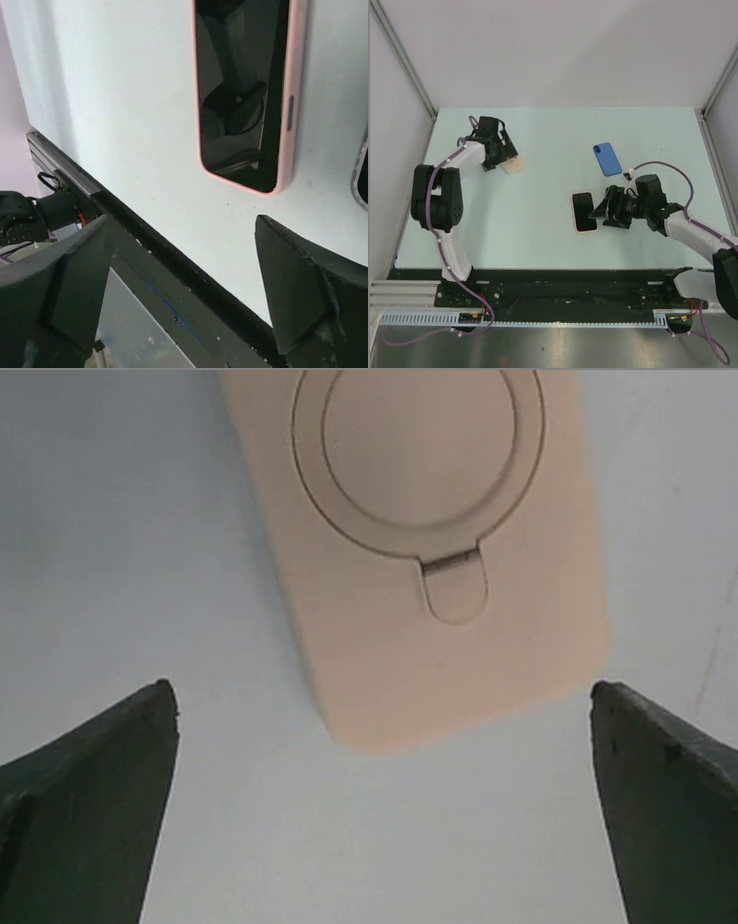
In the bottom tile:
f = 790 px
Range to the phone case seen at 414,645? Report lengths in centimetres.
The phone case seen at 414,645 appears at a camera distance of 18.9 centimetres.
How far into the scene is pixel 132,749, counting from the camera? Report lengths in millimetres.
Pixel 132,749 appears at a camera distance of 126 millimetres.
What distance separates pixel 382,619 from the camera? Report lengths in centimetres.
The camera sees pixel 382,619 at a depth of 18.5 centimetres.
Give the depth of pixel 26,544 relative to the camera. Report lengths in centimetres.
The z-distance from the camera to pixel 26,544 is 17.0 centimetres.
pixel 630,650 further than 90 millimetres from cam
Yes.
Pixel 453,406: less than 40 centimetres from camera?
Yes.
